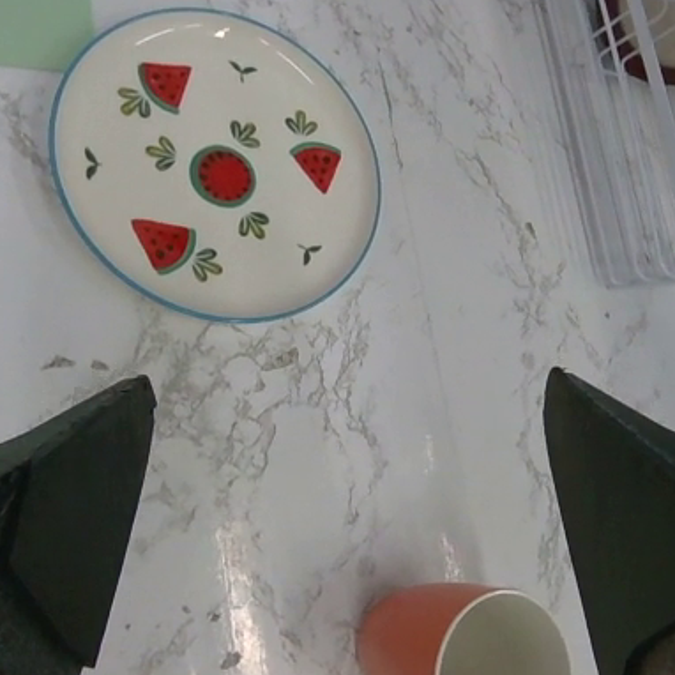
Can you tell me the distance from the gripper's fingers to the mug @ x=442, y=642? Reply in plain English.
The gap between the jaw tips and the mug @ x=442, y=642 is about 219 millimetres.
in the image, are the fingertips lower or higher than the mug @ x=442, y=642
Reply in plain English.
In the image, the fingertips appear higher than the mug @ x=442, y=642.
